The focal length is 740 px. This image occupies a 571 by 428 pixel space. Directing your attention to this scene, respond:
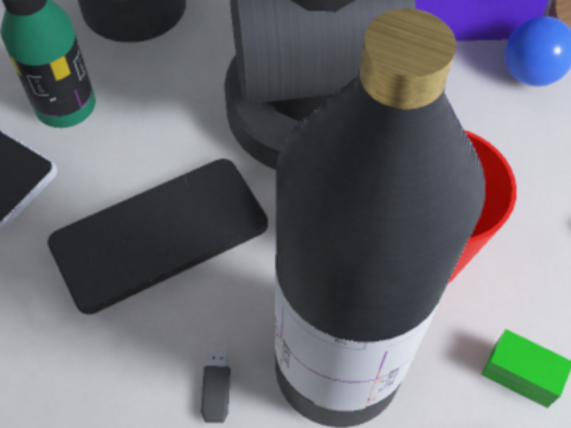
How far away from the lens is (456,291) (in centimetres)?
54.3

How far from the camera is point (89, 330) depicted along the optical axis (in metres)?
0.523

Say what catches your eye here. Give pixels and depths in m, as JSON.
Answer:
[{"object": "block", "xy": [528, 368], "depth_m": 0.484}, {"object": "bottle", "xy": [371, 223], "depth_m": 0.280}]

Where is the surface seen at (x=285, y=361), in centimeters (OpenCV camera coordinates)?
(0.0, 8.9, 44.1)

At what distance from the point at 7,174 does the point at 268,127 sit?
0.677 ft

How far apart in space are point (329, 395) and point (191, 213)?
196 millimetres

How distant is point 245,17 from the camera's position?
19.13 inches

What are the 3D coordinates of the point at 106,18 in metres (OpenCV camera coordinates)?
(-0.153, -0.166, 0.644)

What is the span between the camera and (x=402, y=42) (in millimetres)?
246

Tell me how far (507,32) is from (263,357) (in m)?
0.368

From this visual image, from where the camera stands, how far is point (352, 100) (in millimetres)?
268

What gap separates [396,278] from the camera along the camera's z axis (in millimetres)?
298

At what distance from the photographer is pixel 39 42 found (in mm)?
538

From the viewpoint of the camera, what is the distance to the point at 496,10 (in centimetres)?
64.2

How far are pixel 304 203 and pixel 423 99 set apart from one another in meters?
0.067
